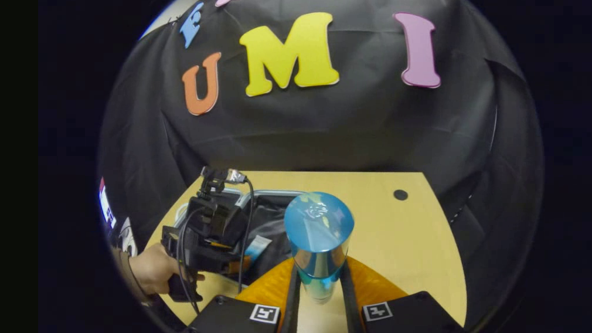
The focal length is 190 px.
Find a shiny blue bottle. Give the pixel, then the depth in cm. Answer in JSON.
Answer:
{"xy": [318, 234], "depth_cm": 7.9}

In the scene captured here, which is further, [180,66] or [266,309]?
[180,66]

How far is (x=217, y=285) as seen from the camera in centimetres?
38.7

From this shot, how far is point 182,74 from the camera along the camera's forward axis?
29.33 inches

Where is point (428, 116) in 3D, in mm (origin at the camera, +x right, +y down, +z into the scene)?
(472, -227, 566)

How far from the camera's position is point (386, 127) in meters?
0.64

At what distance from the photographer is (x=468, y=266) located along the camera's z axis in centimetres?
57.9

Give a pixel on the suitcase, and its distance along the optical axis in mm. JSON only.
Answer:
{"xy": [272, 196], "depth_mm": 596}

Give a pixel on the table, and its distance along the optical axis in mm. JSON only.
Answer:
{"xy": [407, 240], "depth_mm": 410}

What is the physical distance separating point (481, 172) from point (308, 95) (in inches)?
34.54

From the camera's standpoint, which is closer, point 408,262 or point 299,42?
point 408,262

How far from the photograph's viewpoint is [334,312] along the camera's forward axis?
282 millimetres

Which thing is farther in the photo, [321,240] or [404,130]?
[404,130]

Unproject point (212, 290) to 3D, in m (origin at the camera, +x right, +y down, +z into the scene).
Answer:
(-0.238, 0.359, 0.373)

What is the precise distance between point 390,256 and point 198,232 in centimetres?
42.7

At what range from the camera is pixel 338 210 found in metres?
0.09

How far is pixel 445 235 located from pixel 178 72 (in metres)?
1.35

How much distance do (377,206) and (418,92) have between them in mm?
481

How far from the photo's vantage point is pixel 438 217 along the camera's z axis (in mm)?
451

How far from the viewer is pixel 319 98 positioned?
65.4cm

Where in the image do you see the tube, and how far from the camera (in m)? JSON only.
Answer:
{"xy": [258, 247], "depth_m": 0.442}
